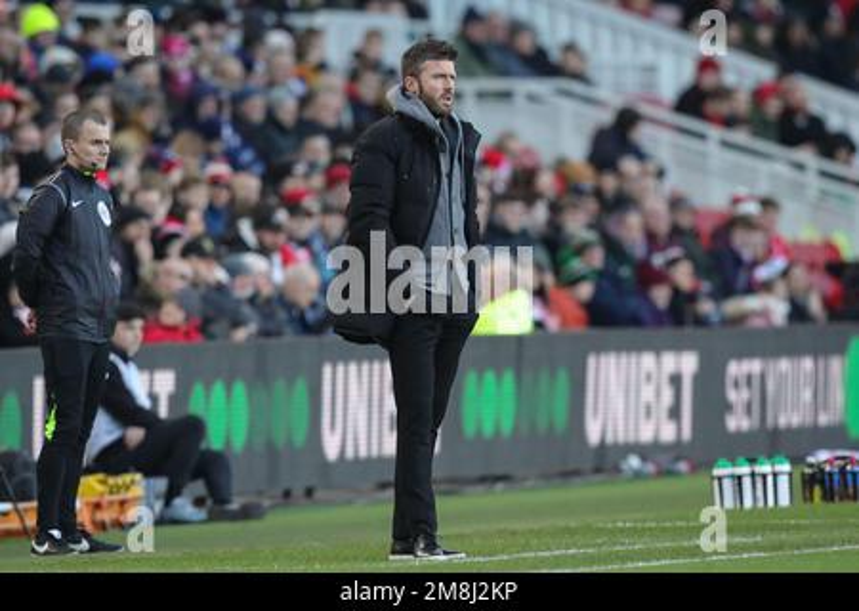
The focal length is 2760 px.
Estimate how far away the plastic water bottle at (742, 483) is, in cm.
1676.6
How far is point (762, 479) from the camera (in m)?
16.781
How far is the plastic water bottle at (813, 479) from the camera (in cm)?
1706.2
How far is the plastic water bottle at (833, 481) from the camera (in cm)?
1696.9
